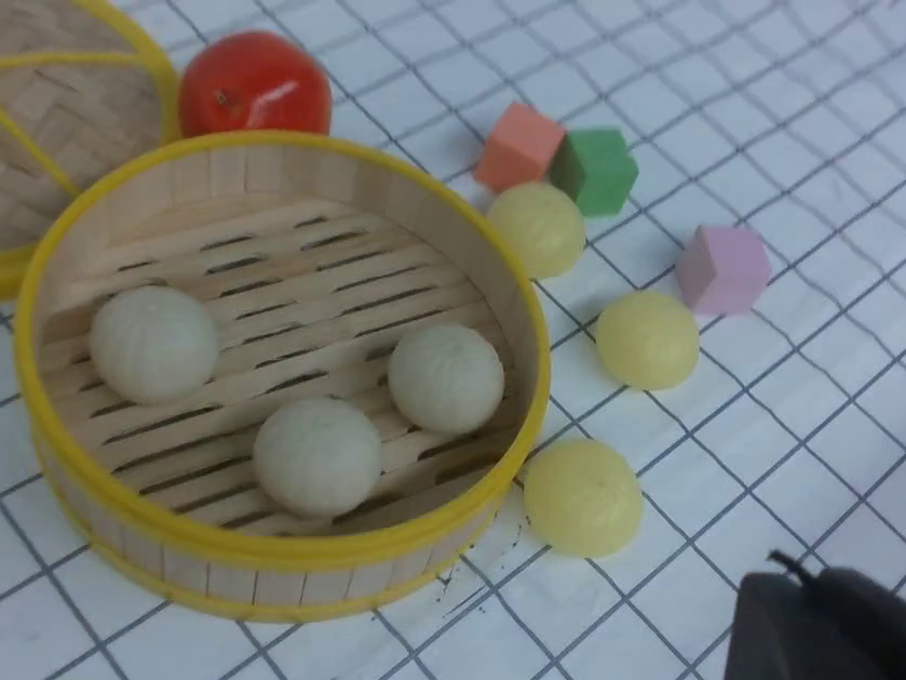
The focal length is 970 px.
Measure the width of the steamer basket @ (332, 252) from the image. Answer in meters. 0.209 m, roughly.
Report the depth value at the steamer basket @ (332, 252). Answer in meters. Its depth is about 0.467 m.
